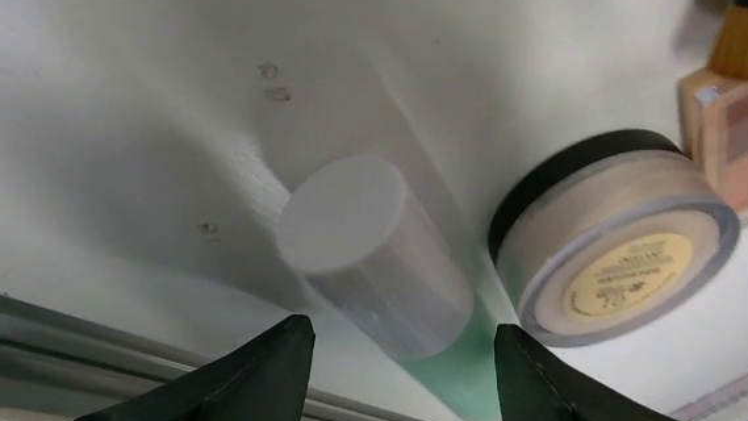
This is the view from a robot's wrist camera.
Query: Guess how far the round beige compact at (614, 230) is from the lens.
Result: 0.119m
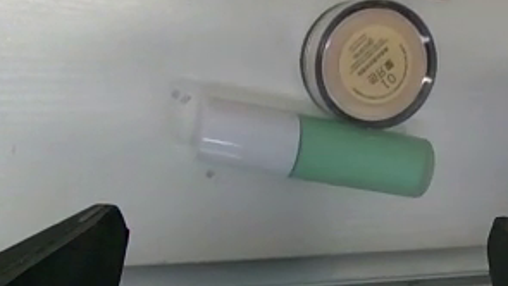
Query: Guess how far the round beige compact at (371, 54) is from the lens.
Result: 0.318m
